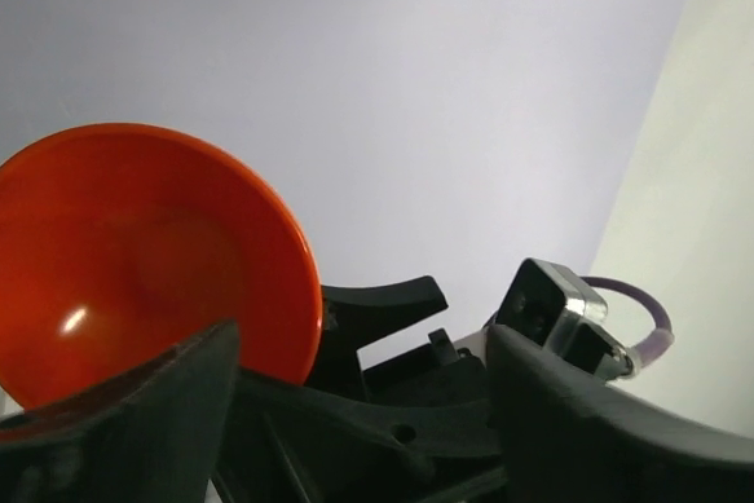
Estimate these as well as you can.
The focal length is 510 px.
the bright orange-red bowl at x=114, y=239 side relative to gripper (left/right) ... left
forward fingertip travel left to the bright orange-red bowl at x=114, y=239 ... 4 centimeters
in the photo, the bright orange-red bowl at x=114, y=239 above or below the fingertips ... above
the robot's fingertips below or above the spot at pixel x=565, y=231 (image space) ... below
